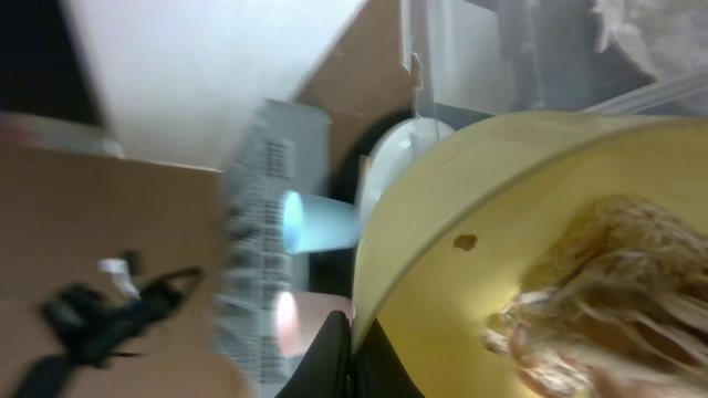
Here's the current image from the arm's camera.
Tell me the distance from the viewpoint to the surface at (83,165). (Unit: centimeters)
=> Approx. 102.0 centimetres
what depth is the surface at (232,131) at
(Unit: centimeters)
=> Approx. 93.1 centimetres
If I'm looking through this camera, how far away is the surface at (60,274)? (Unit: centimeters)
=> Approx. 94.5 centimetres
What's the distance to the surface at (667,88) from the camera position? (Unit: centimeters)
=> Approx. 15.3 centimetres
I need to know which of the surface at (377,58) and the surface at (190,164) is farther from the camera.
=> The surface at (190,164)
What's the camera's distance to the surface at (64,134)? (Unit: centimeters)
=> Approx. 93.5 centimetres
